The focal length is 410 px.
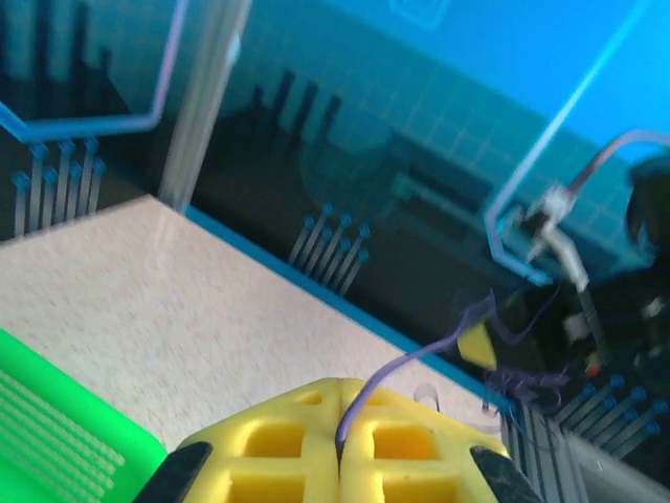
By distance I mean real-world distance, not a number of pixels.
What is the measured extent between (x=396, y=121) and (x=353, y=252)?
0.23 meters

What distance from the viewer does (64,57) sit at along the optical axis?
1.468 feet

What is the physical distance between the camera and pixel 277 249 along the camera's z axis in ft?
2.48

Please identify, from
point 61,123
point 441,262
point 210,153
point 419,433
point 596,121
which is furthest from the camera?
point 210,153

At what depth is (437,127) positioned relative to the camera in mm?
593

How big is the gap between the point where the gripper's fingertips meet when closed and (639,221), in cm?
28.1

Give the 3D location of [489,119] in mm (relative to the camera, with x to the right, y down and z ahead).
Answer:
(216, -183, 567)

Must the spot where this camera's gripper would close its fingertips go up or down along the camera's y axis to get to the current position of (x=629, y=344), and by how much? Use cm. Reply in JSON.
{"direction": "down", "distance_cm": 2.9}

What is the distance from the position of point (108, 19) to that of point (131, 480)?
48.5cm

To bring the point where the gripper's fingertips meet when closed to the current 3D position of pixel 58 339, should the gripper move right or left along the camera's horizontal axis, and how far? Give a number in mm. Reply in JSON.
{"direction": "left", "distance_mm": 297}

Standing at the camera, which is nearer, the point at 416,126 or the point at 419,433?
the point at 419,433

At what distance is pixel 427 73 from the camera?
0.57 m

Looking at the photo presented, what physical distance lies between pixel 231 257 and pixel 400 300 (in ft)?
0.97

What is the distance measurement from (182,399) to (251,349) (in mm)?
119

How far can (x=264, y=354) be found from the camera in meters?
0.54

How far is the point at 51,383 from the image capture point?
294 millimetres

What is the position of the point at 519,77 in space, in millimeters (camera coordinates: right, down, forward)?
(246, -231, 537)

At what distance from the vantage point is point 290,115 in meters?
0.66

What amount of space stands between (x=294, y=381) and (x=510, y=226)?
1.102 ft

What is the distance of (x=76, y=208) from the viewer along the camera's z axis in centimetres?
58.2

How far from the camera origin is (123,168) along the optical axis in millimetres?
625

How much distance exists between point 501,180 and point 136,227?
56.3 cm

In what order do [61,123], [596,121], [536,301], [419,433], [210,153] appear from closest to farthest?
[419,433], [536,301], [61,123], [596,121], [210,153]

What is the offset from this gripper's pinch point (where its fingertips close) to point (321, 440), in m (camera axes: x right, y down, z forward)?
(-0.003, -0.004, -0.028)

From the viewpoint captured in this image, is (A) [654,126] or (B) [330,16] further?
(B) [330,16]

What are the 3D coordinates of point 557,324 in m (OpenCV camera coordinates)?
(0.163, 0.054, 0.296)

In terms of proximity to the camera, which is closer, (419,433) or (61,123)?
(419,433)
